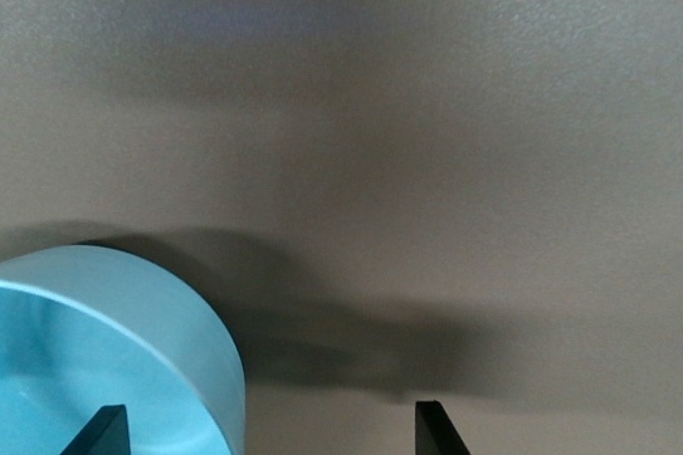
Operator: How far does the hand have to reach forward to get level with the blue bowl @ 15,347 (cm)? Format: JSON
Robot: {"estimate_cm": 2.2}
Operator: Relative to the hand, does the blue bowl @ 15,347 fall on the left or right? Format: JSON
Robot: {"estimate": "left"}
